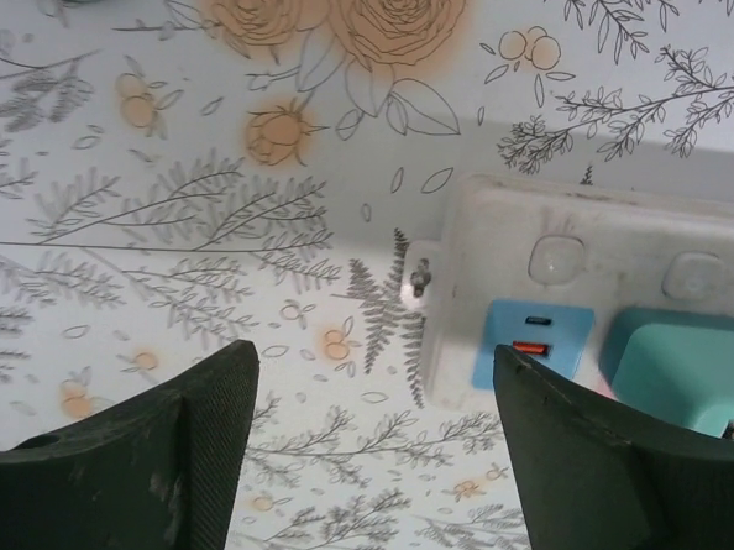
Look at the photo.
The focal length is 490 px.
Query: Tell me which way, left or right, the TCP should go for the blue USB module at pixel [535, 339].
Result: right
Query: Align with the power strip at pixel [560, 216]: left or right?
Result: right
Query: If we only count the gripper's forward direction, how far is the blue USB module at pixel [535, 339] from the fingertips? I need it in centimeters. Leave out the unit.
Result: 0.7
Query: Is the teal plug at pixel [696, 377] to your left, gripper-wise?
Result: No
